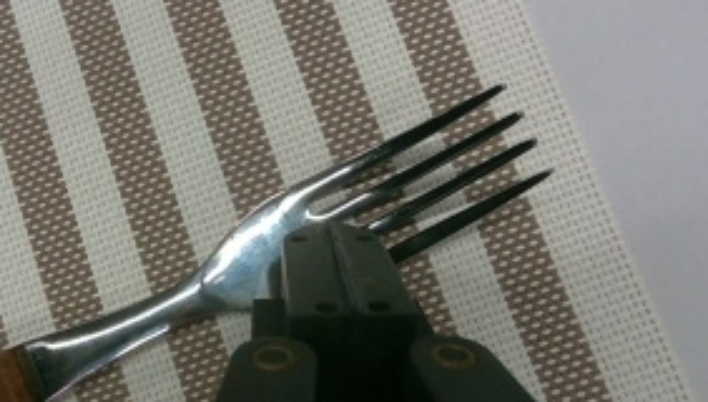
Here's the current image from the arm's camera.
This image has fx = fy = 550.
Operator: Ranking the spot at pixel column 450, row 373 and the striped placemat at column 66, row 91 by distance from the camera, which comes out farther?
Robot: The striped placemat at column 66, row 91 sits farther back.
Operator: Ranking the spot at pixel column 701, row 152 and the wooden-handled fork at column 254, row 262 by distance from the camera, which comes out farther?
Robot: The spot at pixel column 701, row 152 sits farther back.
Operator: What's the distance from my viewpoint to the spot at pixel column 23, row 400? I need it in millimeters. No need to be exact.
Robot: It's about 109 mm away.
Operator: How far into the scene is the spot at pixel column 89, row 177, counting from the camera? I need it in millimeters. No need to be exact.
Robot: 118 mm, roughly.
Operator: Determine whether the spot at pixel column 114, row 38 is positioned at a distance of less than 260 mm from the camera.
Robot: Yep
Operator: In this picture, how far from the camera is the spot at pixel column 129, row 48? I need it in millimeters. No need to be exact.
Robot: The camera is 125 mm from the spot at pixel column 129, row 48.
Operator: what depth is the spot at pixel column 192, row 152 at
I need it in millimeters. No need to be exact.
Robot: That's 121 mm.
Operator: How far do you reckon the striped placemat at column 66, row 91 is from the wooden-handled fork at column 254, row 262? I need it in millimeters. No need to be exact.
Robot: Roughly 63 mm.
